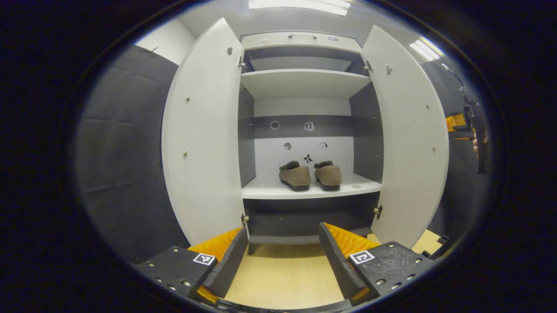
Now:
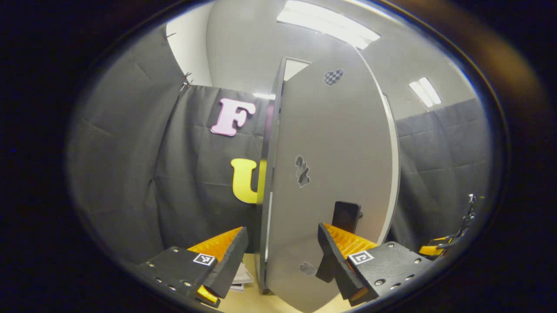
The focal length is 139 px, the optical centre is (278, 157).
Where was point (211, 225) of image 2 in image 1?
hidden
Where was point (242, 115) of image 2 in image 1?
hidden
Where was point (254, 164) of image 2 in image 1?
hidden
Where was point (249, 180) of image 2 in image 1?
hidden
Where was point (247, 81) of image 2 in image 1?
hidden
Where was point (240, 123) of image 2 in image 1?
hidden
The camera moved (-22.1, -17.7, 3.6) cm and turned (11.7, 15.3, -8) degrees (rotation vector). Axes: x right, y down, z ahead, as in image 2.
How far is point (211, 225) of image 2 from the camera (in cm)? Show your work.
In image 1: hidden, so can't triangulate
Estimated depth: about 73.6 cm
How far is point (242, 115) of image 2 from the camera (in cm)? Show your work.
In image 1: hidden, so can't triangulate
Estimated depth: about 99.0 cm
